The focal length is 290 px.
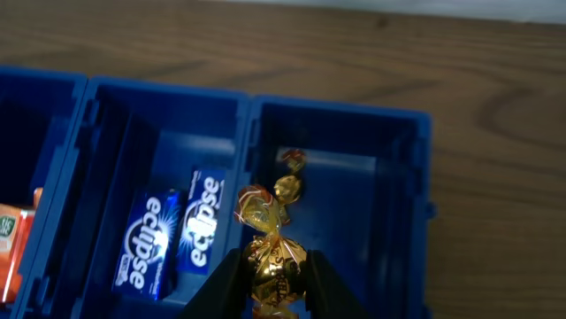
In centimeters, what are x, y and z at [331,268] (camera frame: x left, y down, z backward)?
(-1.4, 3.0, -8.2)

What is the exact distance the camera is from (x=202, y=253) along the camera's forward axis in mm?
207

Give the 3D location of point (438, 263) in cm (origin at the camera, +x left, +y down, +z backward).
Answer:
(-11.9, 7.7, -21.9)

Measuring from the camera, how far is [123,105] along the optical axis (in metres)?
0.199

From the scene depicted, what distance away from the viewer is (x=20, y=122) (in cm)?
22.9

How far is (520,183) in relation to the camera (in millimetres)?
229

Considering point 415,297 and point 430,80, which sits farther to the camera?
point 430,80

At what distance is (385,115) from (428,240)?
118 millimetres

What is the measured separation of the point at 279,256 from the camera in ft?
0.271

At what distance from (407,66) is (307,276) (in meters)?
0.235

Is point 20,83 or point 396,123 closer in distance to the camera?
point 396,123

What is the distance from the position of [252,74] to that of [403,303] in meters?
0.210

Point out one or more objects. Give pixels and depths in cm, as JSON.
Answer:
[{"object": "blue tray", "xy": [336, 120], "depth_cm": 17.8}, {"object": "gold-wrapped candy", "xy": [271, 257], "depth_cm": 8.2}]

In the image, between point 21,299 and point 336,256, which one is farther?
point 336,256

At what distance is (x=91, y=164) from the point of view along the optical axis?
0.579ft

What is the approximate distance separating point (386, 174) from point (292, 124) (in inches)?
2.95

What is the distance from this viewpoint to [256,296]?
70 mm

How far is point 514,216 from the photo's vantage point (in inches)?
8.82
